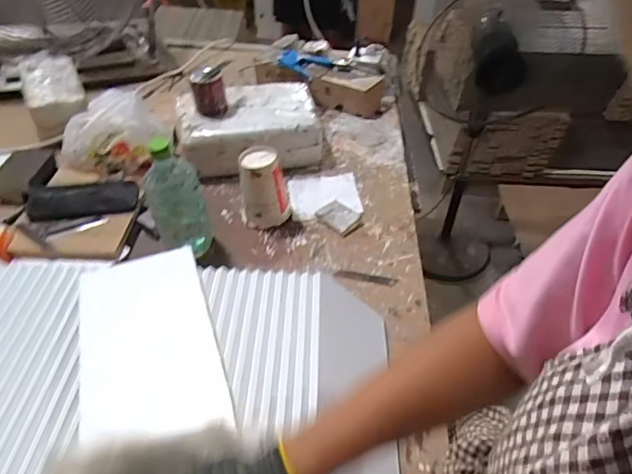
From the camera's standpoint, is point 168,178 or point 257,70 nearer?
point 168,178

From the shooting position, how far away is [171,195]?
2.334 ft

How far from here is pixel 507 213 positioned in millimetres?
1990

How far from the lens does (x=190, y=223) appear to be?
29.59 inches

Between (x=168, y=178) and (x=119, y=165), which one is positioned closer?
(x=168, y=178)

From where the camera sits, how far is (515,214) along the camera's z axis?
1992mm

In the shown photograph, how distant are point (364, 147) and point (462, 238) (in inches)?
40.57

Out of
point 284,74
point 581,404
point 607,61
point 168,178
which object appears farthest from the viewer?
point 607,61

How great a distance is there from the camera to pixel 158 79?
120.9cm

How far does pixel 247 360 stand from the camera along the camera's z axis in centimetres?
50.5

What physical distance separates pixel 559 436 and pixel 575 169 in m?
2.11

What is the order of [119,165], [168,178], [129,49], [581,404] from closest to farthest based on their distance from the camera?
[581,404], [168,178], [119,165], [129,49]

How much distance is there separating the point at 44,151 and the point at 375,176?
0.66 meters

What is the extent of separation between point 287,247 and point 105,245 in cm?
28.6

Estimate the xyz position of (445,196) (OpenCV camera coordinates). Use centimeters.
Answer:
(53.8, -16.8, 191.6)

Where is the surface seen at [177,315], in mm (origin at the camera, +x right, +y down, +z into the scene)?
(-157, 89, 548)

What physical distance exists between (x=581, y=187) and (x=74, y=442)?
6.987 ft

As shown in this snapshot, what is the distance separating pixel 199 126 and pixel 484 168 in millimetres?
1420

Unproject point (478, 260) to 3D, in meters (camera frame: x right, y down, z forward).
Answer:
(0.647, 0.093, 1.844)

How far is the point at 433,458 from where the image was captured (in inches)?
21.20

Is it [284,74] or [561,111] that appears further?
[561,111]

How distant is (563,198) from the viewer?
1987 millimetres

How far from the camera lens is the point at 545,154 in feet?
6.50
